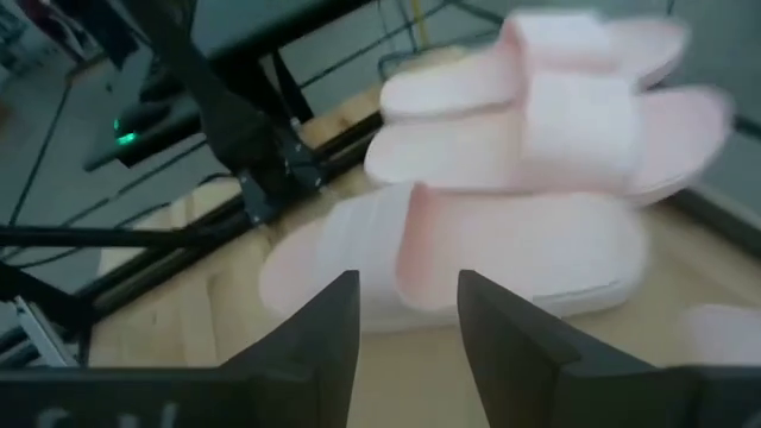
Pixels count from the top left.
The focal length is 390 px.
Prompt: To line the hand up with the white slipper at 551,39, how far left or right, and how far up or down? Tell me briefly.
Response: 12.7 cm right and 8.0 cm up should do it.

Prompt: How far in front of the tool tip does the white slipper at 551,39 sit along the gripper's axis, ignoring sideways offset? Tell me briefly.
Response: About 23.6 cm along the axis.

